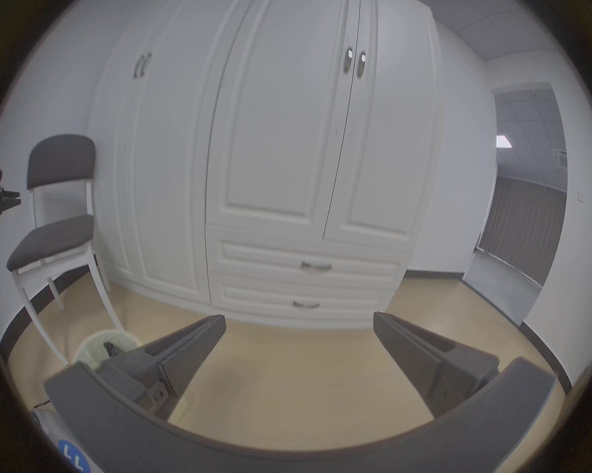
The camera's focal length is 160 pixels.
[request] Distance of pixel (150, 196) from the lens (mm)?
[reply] 442 millimeters
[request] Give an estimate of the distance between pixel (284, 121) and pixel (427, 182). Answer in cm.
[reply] 53.8 centimeters
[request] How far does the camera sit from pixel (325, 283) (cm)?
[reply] 58.8 centimeters
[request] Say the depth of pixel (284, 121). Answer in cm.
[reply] 39.6 centimeters
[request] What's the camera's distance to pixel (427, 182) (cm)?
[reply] 46.9 centimeters
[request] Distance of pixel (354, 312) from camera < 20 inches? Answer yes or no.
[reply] no
